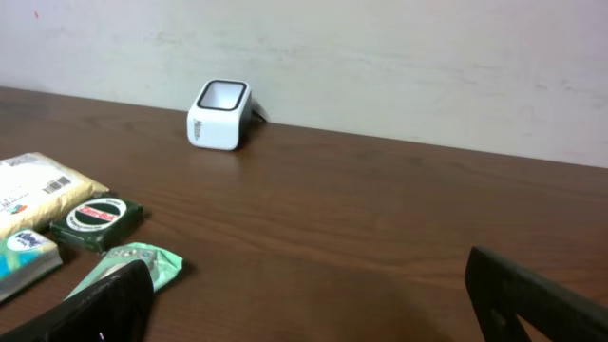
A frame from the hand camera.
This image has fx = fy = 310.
**How far is pixel (431, 65) from where the picture was taken?
[A] 519 mm [B] 892 mm [C] 302 mm [D] 1533 mm**
A

**depth of the mint packet seen at (163, 265)
[A] 278 mm [B] 391 mm**
A

**How far is the mint packet seen at (163, 265) to pixel (222, 135)?
[A] 108 mm [B] 264 mm [C] 169 mm [D] 412 mm**
B

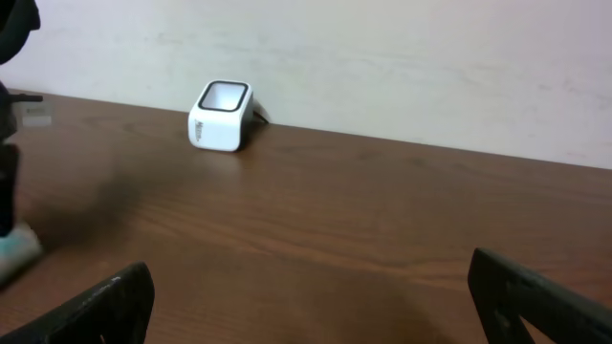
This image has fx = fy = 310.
**How far is pixel (284, 35) from where the picture was taken?
[A] 155 mm [B] 546 mm [C] 291 mm [D] 1025 mm**
B

**depth of the scanner seen at (222, 117)
[A] 1018 mm [B] 492 mm [C] 4346 mm [D] 2103 mm**
B

**How far is pixel (355, 146) to the scanner seen at (222, 117)?
[A] 365 mm [B] 236 mm [C] 870 mm [D] 563 mm**
B

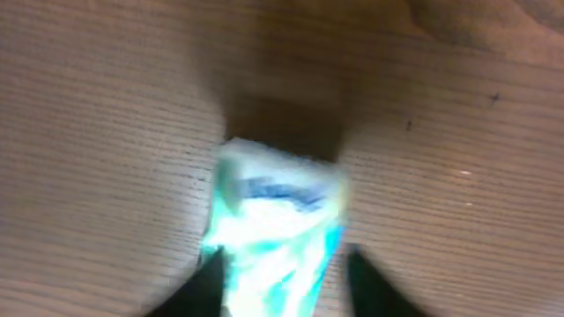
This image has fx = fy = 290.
**How far is the packet seen at (278, 230) from where the picture was taken?
[A] 109 mm [B] 67 mm**
A

**depth of pixel (472, 113)
[A] 123 mm [B] 74 mm [C] 205 mm**
A

**How far is the packet seen at (278, 230) to pixel (167, 176)?
[A] 271 mm [B] 61 mm [C] 128 mm [D] 573 mm**
B

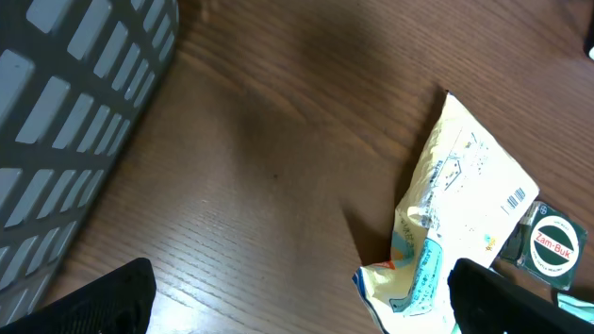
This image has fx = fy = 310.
**How far is pixel (28, 126) from where the picture was taken?
[A] 225 mm [B] 54 mm [C] 110 mm**
C

**depth of the small barcode seen at (516, 198)
[A] 1019 mm [B] 263 mm [C] 517 mm [D] 2006 mm**
B

**How far is the small barcode seen at (516, 198) to pixel (522, 306)?
[A] 415 mm [B] 245 mm**
B

